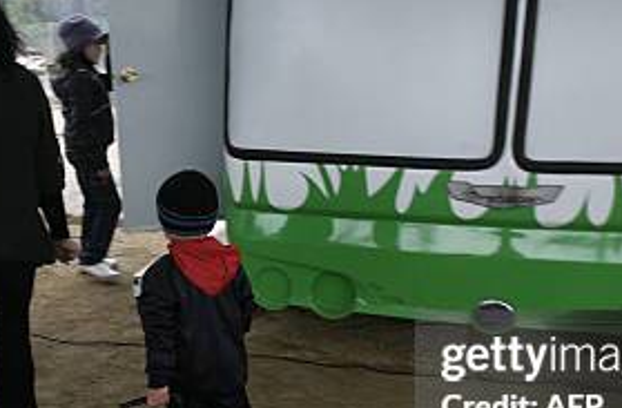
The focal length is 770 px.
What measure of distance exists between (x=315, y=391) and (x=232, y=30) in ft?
5.66

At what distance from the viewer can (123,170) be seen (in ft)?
12.5

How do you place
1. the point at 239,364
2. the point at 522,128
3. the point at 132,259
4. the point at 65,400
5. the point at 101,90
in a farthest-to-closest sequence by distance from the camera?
the point at 132,259 > the point at 101,90 > the point at 65,400 > the point at 522,128 > the point at 239,364

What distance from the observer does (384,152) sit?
3081 millimetres

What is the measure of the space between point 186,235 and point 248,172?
1032 mm

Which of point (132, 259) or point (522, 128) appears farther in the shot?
point (132, 259)

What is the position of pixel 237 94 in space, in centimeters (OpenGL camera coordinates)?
(-31, 46, -327)

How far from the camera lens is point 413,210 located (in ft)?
10.2

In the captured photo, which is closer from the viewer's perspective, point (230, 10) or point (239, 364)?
point (239, 364)

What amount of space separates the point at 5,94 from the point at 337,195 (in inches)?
52.6

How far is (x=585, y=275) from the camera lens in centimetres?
302

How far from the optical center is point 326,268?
10.9 ft

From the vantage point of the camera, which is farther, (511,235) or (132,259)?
(132,259)

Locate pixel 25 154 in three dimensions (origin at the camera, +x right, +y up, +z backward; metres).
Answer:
(-0.96, 0.16, -2.57)

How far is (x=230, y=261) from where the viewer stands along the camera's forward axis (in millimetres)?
2396

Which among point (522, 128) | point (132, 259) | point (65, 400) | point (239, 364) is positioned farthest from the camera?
point (132, 259)

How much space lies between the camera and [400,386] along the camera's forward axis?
374cm

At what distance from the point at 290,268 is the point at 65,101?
212cm

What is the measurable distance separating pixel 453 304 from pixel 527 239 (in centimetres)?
42

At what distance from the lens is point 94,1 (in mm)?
24594

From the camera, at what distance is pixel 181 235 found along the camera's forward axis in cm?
231

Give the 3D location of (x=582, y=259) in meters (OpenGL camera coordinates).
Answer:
(1.05, -0.22, -3.00)

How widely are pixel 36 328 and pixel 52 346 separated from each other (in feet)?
1.02
